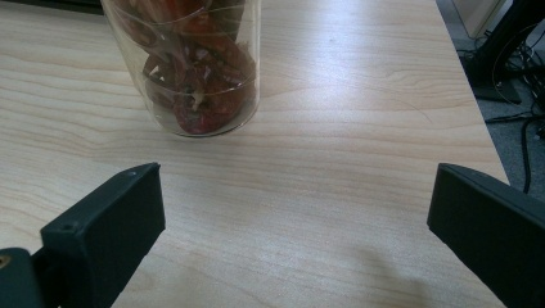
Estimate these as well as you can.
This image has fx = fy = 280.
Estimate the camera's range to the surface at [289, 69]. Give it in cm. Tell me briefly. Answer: The distance between the lens and the surface at [289, 69] is 18.8 centimetres.
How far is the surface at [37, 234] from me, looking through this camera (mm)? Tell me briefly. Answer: In this image, the depth of the surface at [37, 234] is roughly 114 millimetres.
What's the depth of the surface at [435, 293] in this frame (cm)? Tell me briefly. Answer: The z-distance from the camera to the surface at [435, 293] is 10.4 centimetres.
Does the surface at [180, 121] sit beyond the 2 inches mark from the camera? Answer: yes
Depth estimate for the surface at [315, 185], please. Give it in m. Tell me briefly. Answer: The distance between the lens and the surface at [315, 185] is 0.133 metres.
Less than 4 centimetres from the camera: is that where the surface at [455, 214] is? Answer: no
